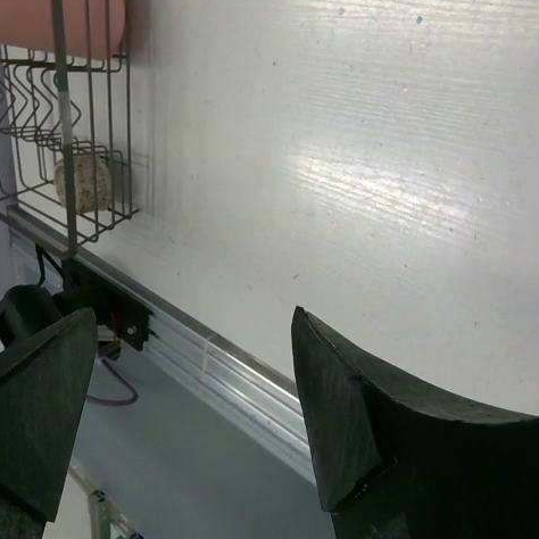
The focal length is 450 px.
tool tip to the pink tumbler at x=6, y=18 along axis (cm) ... 30.1
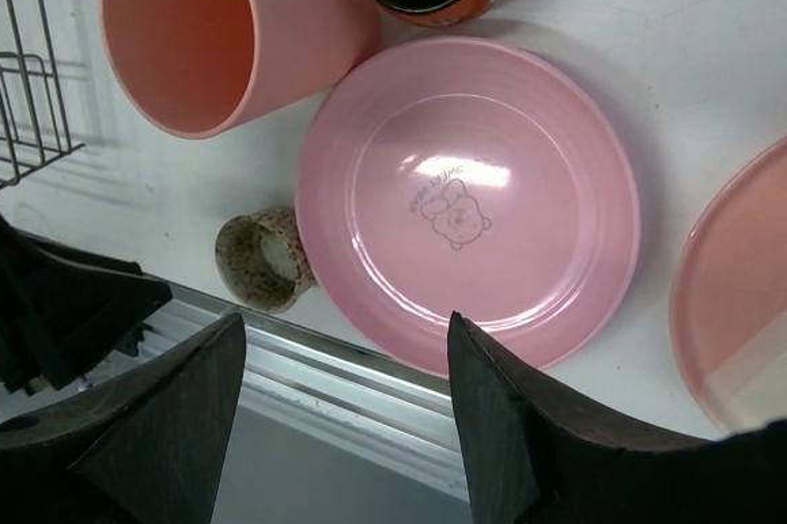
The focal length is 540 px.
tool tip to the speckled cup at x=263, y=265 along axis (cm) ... 17.6
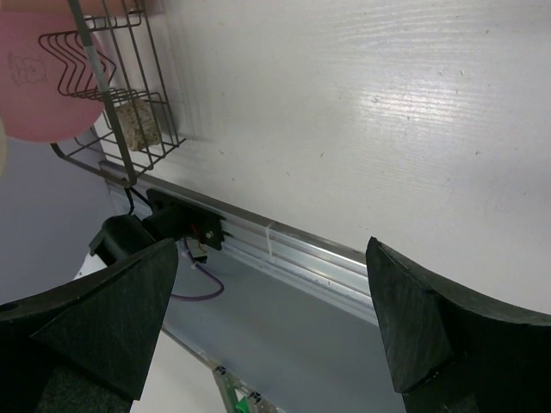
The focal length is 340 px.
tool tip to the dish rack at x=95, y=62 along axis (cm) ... 25.0
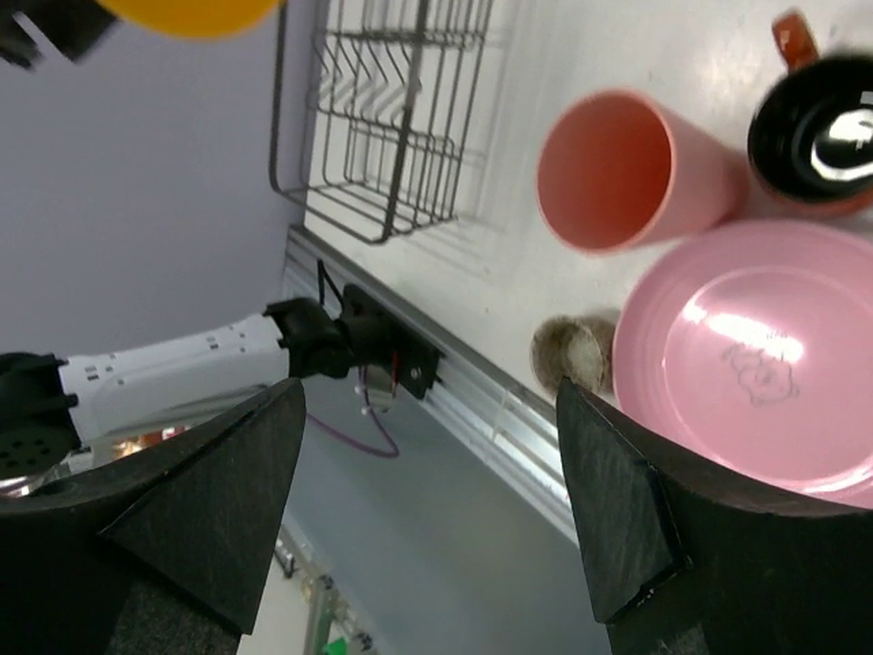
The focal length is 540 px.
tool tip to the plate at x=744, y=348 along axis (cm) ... 13.7
